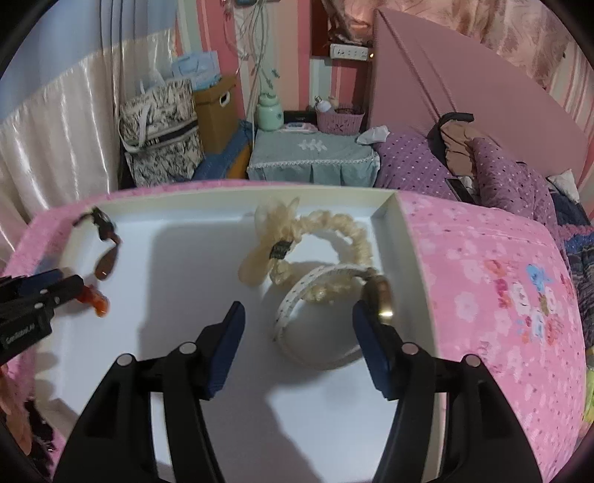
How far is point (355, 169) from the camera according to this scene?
74.0 cm

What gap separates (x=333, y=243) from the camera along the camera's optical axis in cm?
18.5

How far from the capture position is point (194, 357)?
0.07 metres

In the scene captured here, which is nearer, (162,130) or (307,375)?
(307,375)

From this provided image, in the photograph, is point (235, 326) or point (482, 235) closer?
point (235, 326)

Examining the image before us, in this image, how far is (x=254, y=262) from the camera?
0.523 ft

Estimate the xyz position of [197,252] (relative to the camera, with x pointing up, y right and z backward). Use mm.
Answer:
(-7, -86, -182)

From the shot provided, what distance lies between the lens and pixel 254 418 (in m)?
0.11

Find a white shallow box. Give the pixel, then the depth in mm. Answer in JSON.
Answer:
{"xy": [186, 238], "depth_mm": 190}

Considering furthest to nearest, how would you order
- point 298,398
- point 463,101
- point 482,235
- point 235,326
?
point 463,101 > point 482,235 > point 298,398 > point 235,326

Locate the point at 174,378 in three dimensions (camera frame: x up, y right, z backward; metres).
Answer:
(-0.044, -0.040, -0.058)

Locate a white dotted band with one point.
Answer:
[308, 301]

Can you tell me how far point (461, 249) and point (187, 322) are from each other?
241mm

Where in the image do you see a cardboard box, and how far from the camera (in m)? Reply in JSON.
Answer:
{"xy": [217, 112], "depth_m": 0.684}

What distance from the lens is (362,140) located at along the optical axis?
31.45 inches

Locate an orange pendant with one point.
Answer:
(95, 299)

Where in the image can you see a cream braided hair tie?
(327,230)

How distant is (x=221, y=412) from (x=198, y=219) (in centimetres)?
16.4

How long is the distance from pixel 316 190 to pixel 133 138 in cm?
66.2

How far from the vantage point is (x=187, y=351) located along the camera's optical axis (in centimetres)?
7.1

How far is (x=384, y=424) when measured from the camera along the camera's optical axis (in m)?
0.11

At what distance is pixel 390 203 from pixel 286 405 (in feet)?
0.56

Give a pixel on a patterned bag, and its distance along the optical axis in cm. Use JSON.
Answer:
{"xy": [160, 138], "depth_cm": 53.3}
